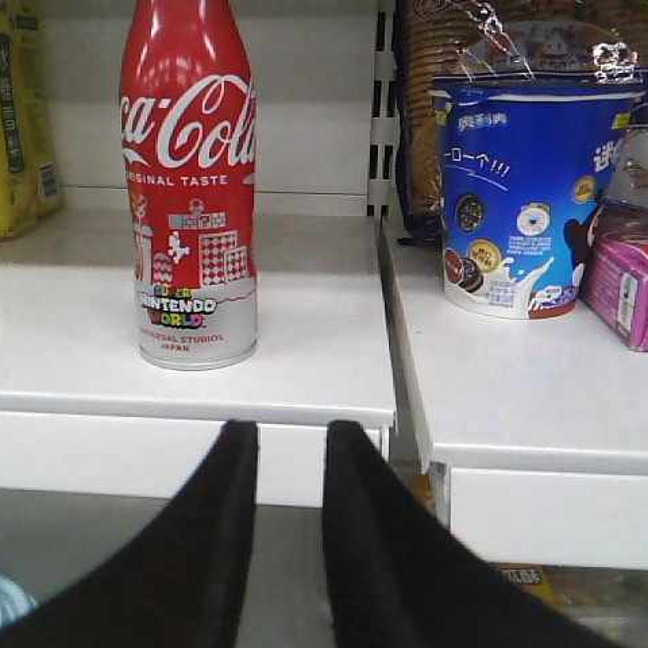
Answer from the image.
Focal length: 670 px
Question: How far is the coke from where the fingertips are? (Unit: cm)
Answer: 15.8 centimeters.

